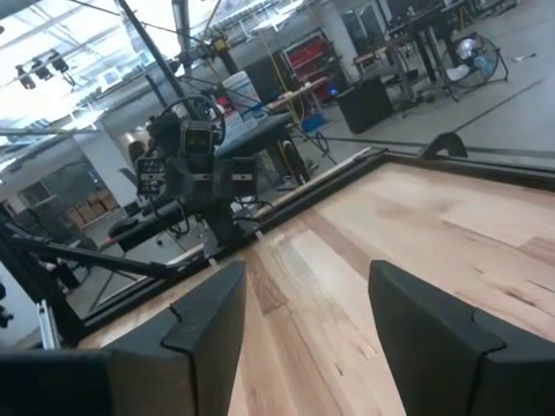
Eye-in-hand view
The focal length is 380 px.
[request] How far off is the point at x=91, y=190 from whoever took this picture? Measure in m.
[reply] Approximately 4.53m.
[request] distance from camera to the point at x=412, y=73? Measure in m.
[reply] I'd say 4.71m.
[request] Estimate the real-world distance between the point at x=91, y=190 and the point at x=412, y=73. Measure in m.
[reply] They're about 4.22m apart.
